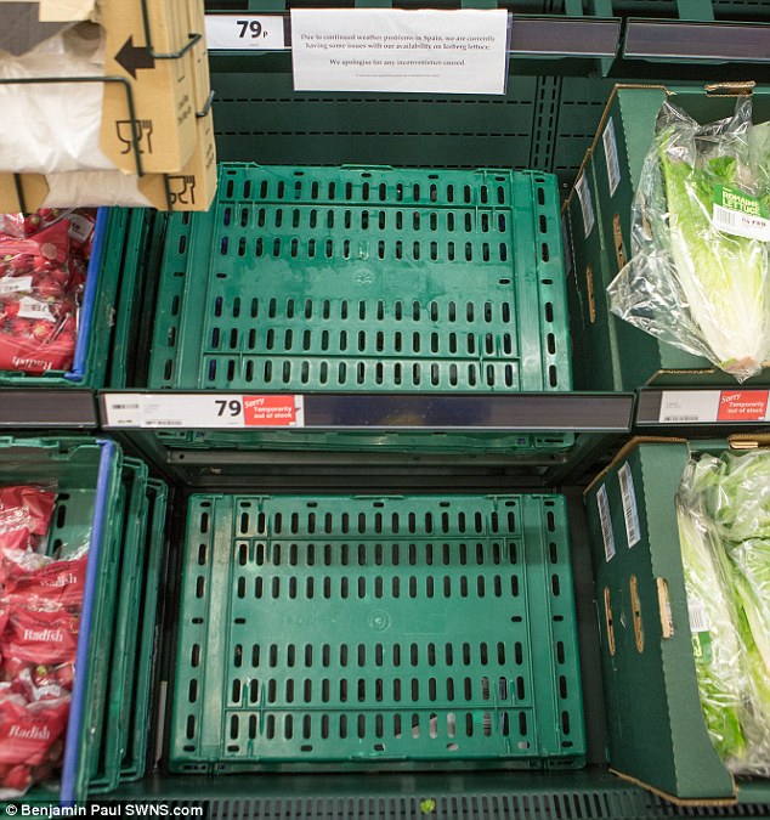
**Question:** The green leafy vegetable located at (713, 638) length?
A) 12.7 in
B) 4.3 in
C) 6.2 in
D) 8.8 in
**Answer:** A)

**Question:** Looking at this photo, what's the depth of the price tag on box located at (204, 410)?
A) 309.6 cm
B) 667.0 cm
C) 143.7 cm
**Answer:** C)

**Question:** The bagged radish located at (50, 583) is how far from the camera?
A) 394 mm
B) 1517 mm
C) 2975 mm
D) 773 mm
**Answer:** B)

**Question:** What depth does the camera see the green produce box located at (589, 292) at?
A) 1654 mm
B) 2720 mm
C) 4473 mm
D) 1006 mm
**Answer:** A)

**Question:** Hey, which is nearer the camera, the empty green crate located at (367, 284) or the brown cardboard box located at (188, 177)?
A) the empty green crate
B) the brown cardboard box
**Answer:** B)

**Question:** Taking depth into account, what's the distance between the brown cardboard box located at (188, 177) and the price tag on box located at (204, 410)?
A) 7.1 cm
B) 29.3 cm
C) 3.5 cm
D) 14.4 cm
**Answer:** B)

